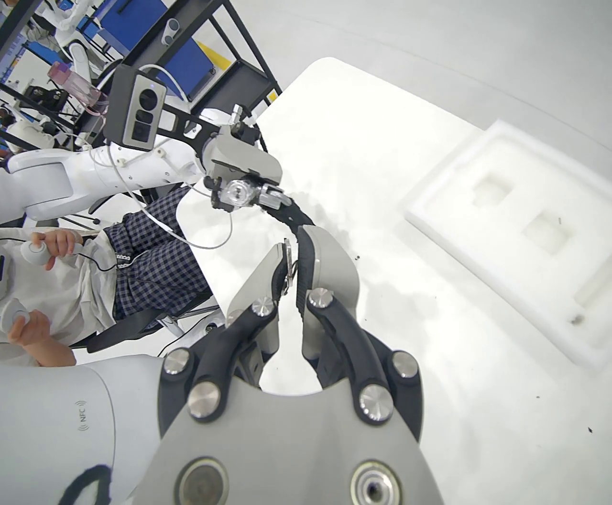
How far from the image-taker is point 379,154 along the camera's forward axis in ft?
1.46

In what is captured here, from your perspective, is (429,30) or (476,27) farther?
(429,30)

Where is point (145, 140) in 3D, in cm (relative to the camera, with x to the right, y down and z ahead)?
(-14.9, -10.0, 21.7)

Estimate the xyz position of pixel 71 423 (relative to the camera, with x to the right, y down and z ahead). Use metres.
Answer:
(-0.277, 0.221, 0.247)

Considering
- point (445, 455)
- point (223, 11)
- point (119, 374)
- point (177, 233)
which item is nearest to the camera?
point (445, 455)

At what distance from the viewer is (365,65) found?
1.30 m

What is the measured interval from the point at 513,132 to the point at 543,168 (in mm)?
69

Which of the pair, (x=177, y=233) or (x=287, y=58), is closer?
(x=177, y=233)

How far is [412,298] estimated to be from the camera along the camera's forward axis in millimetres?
357

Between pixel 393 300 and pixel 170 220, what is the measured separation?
706mm

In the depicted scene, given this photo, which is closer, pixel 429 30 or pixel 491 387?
pixel 491 387

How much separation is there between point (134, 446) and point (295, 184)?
0.52 m

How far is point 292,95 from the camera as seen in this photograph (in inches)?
23.38

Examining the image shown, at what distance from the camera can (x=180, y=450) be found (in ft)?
0.16

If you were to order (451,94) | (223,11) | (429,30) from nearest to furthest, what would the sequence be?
(451,94) < (429,30) < (223,11)

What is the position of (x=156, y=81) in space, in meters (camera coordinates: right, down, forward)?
(-0.129, -0.147, 0.199)

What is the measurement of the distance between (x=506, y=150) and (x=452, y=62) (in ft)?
3.86

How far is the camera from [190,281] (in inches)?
26.54

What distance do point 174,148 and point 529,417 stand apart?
0.59 m

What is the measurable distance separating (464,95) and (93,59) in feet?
14.10

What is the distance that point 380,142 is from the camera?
1.478ft

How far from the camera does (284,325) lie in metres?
0.43

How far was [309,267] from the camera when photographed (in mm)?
104
